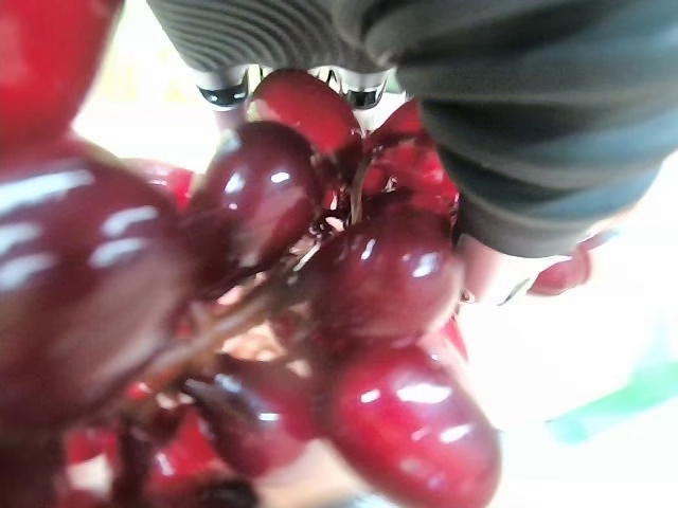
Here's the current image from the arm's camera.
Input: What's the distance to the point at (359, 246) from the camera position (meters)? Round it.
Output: ~0.08 m
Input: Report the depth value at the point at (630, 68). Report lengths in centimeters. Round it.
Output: ~4 cm
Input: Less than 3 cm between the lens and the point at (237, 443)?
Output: nope
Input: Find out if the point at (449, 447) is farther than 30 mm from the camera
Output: yep
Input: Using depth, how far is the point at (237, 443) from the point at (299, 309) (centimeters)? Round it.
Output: ~3 cm
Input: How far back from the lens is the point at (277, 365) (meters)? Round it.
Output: ~0.09 m
